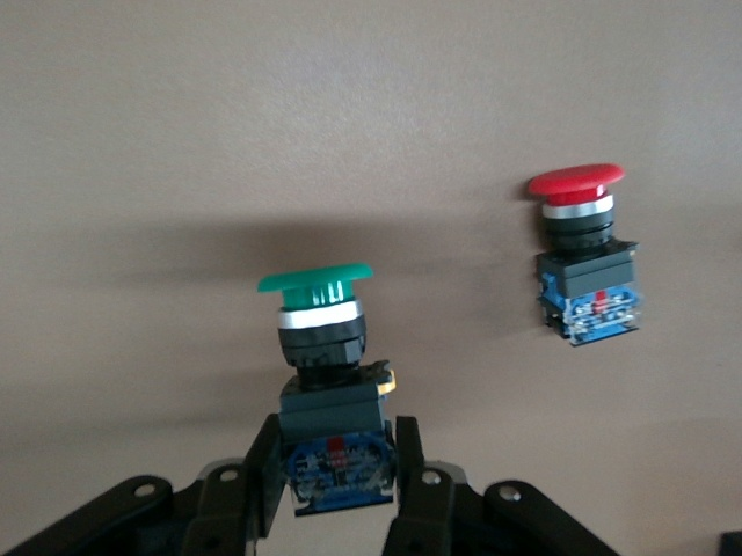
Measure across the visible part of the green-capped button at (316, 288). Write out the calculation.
Actual span ≈ 1.4 cm
Edges: (313, 268), (319, 306)
Apparent span = √((319 − 313)² + (306 − 268)²) = 38 px
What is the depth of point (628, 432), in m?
0.248
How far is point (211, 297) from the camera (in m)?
0.213
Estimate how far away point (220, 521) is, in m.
0.094
